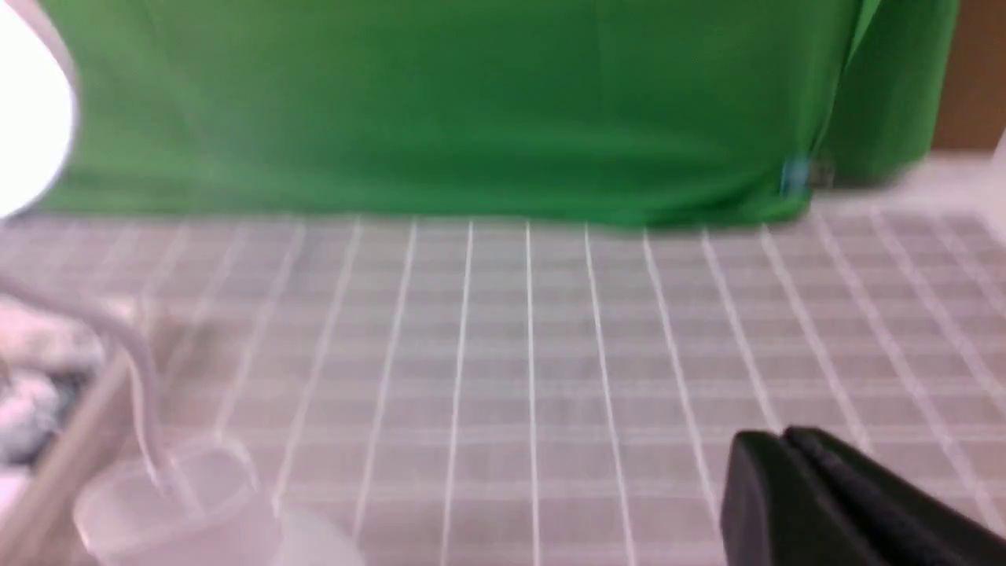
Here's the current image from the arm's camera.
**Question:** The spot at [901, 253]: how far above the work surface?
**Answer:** It's 0.00 m up.

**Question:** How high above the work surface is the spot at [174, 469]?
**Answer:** It's 0.08 m up.

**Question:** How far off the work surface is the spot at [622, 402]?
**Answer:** It's 0.00 m up.

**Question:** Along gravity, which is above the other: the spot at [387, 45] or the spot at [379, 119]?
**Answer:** The spot at [387, 45] is higher.

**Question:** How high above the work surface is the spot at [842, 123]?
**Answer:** It's 0.06 m up.

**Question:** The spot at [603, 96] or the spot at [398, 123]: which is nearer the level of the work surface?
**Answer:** The spot at [398, 123] is lower.

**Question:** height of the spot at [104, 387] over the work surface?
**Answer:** Its height is 0.03 m.

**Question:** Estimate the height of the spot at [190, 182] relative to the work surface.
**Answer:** It's 0.03 m up.

